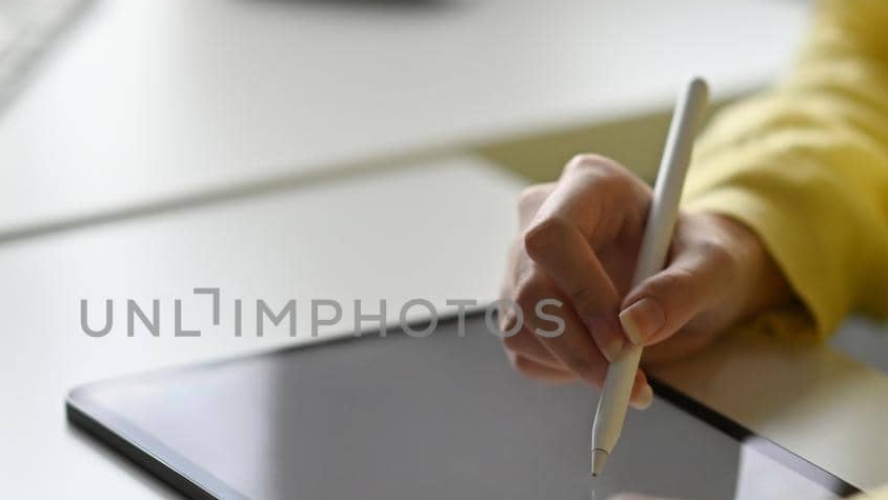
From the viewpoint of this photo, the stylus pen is 0.884 m away.
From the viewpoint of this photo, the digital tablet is 0.834 m away.
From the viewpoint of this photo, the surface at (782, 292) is 0.930 m away.
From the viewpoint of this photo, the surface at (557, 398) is 0.865 m away.
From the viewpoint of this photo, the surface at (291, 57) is 1.185 m away.
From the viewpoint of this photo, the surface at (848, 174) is 0.973 m away.
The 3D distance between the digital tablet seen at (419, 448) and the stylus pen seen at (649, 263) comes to 0.105 m.
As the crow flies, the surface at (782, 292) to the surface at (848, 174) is 0.066 m.
